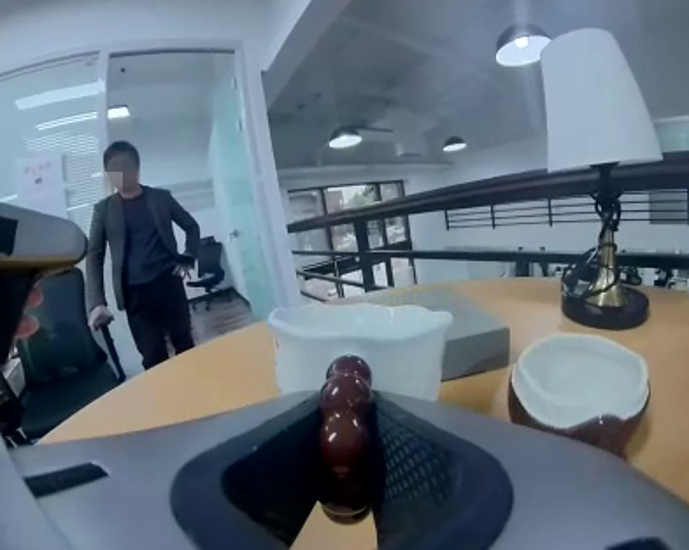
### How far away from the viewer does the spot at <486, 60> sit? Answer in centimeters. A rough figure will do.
306

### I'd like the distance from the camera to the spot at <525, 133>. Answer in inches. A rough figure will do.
162

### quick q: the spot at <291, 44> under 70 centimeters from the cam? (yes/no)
no

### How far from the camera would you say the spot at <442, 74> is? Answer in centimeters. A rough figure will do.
350

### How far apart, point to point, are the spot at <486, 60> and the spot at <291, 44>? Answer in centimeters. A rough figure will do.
354

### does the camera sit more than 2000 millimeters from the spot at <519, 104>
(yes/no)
yes

